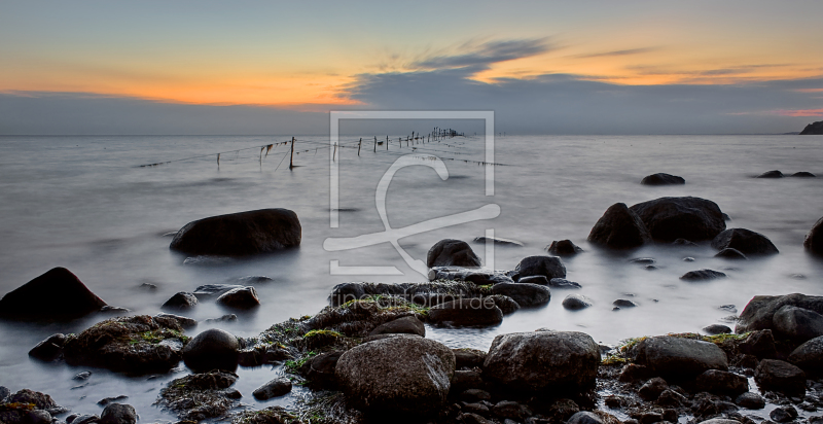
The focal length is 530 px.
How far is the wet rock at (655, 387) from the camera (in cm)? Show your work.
Endpoints: (662, 378), (643, 399)
True size ~ 23.9 cm
Size in the image = sqrt((662 - 643)**2 + (399 - 378)**2) = 28 px
Depth = focal length * true size / size in the image = 530 * 23.9 / 28 = 452.4 cm
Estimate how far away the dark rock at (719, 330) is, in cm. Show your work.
Endpoints: (702, 330), (730, 328)
True size ~ 32.9 cm
Size in the image = sqrt((730 - 702)**2 + (330 - 328)**2) = 28 px
Depth = focal length * true size / size in the image = 530 * 32.9 / 28 = 622.8 cm
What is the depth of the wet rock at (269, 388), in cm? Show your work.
Endpoints: (252, 394), (292, 383)
True size ~ 35.7 cm
Size in the image = sqrt((292 - 252)**2 + (394 - 383)**2) = 41 px
Depth = focal length * true size / size in the image = 530 * 35.7 / 41 = 461.5 cm
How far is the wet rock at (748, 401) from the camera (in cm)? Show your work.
Endpoints: (736, 398), (765, 405)
True size ~ 24.2 cm
Size in the image = sqrt((765 - 736)**2 + (405 - 398)**2) = 30 px
Depth = focal length * true size / size in the image = 530 * 24.2 / 30 = 427.5 cm
